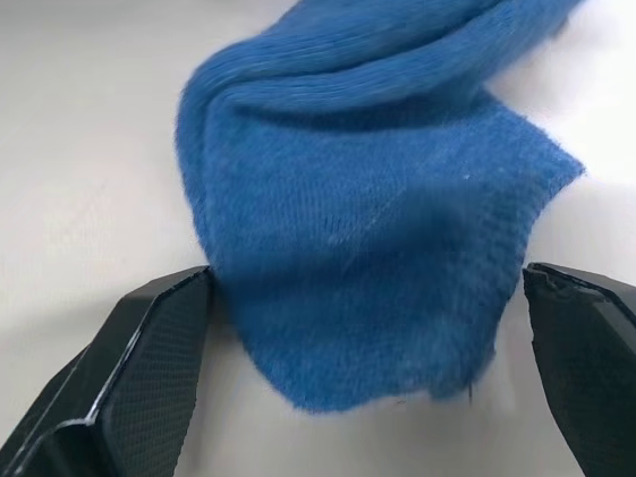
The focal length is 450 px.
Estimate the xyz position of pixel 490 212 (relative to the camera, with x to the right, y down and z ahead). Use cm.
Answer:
(3.7, -0.6, 9.6)

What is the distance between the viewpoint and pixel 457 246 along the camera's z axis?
0.312ft

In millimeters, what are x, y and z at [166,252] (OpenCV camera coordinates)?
(-36, 3, 105)

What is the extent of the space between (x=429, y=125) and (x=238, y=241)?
53mm

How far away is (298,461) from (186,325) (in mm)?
36

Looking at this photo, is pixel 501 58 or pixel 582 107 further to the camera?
pixel 582 107

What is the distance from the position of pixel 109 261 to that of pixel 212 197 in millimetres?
31

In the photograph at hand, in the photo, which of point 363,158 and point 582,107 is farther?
point 582,107

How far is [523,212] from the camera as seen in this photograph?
9.7 centimetres

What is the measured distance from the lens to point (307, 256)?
0.313 feet

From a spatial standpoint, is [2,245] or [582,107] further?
[582,107]

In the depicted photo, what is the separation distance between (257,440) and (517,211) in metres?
0.073

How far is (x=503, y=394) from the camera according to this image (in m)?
0.096

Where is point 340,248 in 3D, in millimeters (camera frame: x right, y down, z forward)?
(5, 2, 96)

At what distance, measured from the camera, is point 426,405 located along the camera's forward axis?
92mm

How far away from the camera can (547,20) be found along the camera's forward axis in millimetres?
103

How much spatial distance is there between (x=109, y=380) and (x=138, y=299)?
0.055ft

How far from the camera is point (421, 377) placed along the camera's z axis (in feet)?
0.294

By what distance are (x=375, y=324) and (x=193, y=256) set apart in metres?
0.043

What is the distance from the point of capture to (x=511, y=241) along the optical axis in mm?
95

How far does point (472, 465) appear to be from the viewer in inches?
3.57
